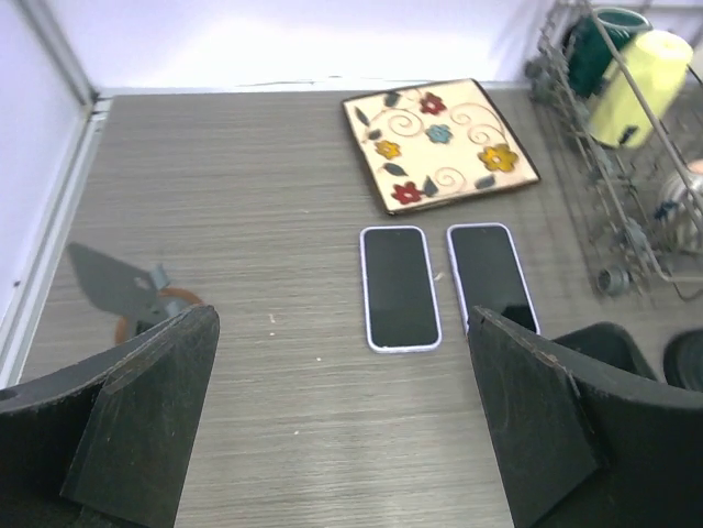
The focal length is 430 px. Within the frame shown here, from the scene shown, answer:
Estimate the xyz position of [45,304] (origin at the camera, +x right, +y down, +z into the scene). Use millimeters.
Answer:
(-326, 40, 453)

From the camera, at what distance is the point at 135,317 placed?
1.133ft

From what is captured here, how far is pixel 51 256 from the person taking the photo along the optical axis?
1.656 ft

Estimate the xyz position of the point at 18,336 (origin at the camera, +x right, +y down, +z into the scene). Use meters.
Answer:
(-0.359, 0.075, 0.459)

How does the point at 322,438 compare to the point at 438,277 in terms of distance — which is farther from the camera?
the point at 438,277

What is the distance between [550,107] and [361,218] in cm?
35.2

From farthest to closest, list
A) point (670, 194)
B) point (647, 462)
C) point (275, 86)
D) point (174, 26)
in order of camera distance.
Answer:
1. point (275, 86)
2. point (174, 26)
3. point (670, 194)
4. point (647, 462)

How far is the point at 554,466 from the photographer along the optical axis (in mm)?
91

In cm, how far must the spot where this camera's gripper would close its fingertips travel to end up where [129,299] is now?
27.1

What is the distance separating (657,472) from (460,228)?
18.04 inches

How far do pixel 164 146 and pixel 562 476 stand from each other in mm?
605

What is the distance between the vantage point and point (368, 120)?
592 mm

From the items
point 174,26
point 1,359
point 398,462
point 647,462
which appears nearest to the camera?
point 647,462

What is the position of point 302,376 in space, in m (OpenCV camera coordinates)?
(-0.049, 0.108, 0.422)

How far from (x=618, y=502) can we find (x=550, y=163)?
584mm

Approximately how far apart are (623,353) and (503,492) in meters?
0.171

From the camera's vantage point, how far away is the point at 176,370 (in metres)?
0.112

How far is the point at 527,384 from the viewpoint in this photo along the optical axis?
10.5 cm

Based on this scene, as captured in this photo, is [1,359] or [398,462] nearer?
[398,462]

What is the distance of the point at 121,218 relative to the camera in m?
0.513

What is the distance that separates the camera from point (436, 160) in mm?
562

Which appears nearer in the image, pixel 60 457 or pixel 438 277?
pixel 60 457

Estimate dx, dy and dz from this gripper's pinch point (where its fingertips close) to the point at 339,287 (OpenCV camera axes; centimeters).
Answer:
(-1.0, 0.5, 32.4)

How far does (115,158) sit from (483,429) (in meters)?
0.548

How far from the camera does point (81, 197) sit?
20.74 inches

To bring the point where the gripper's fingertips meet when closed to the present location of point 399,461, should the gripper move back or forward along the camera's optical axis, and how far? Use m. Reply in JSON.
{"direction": "forward", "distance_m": 0.236}

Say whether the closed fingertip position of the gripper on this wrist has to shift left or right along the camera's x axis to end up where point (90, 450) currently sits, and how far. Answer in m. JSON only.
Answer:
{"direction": "left", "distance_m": 0.043}
